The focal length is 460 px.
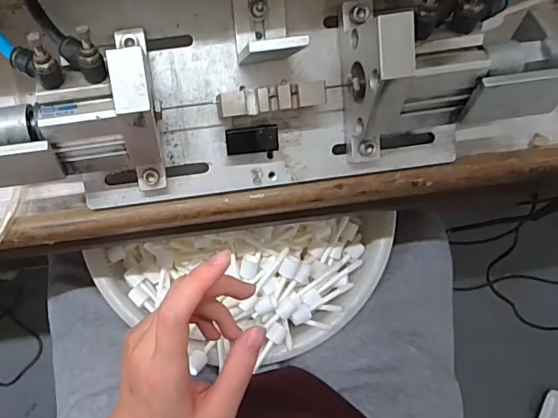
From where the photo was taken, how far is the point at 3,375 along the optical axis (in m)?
0.933

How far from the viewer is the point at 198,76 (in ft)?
1.069

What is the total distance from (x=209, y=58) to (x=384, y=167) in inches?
6.05

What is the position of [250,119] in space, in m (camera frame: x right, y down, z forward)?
(-0.023, -0.065, 0.339)

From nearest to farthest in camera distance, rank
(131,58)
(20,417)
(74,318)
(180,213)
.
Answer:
(131,58), (180,213), (74,318), (20,417)

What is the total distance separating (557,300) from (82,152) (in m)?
1.301

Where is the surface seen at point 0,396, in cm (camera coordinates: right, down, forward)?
(-61.6, 41.6, 92.3)

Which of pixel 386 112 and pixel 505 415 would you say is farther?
pixel 505 415

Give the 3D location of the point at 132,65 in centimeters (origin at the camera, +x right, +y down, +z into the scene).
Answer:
(-8.4, -8.2, 25.1)

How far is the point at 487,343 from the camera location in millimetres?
1177

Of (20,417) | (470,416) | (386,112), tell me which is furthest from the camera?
(470,416)

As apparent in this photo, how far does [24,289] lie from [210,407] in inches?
34.27

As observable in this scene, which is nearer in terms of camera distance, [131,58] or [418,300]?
[131,58]

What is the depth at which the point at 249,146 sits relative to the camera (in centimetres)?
32.6

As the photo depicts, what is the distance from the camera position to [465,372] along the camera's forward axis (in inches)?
45.60

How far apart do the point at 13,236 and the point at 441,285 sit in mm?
486

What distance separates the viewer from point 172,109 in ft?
1.069

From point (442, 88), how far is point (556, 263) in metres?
1.030

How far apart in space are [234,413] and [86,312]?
0.323m

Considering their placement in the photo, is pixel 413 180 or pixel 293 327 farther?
pixel 293 327

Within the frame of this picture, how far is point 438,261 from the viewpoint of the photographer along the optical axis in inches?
24.08

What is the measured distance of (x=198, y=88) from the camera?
32.7 cm

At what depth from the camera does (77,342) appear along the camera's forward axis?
498 mm
